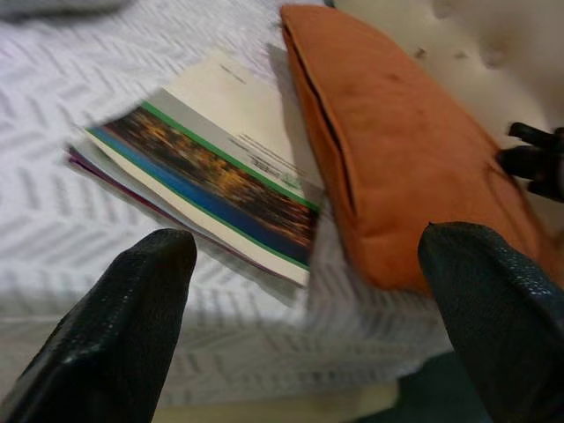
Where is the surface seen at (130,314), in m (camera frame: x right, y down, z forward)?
(-0.027, 0.018, 0.062)

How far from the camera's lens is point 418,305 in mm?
361

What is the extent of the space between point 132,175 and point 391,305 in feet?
0.844

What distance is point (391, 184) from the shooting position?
0.868 ft

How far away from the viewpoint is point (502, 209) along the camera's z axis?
291 millimetres

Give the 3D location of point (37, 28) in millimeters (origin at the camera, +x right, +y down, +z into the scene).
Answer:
(-231, -172, 329)

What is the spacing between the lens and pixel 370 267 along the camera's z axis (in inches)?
9.08

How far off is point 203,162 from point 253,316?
143 millimetres

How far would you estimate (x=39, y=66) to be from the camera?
297 mm

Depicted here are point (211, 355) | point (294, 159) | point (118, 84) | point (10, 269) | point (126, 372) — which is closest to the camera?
point (126, 372)

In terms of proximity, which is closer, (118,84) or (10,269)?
(10,269)

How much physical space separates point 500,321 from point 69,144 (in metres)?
0.290

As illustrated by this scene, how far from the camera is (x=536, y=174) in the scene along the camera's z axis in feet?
1.047

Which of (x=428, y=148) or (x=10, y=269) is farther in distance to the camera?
(x=428, y=148)

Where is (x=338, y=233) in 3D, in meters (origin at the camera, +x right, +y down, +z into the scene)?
(0.053, 0.021, 0.355)

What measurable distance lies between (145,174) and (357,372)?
0.298 meters

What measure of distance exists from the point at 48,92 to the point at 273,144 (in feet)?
0.693

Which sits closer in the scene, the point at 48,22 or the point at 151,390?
the point at 151,390

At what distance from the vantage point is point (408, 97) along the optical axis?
1.188 ft

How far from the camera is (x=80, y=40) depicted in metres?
0.349

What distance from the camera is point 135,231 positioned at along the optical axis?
25.0cm

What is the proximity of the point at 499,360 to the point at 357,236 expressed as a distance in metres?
0.176

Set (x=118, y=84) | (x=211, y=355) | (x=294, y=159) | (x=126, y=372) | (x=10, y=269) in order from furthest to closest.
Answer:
(x=294, y=159)
(x=118, y=84)
(x=211, y=355)
(x=10, y=269)
(x=126, y=372)
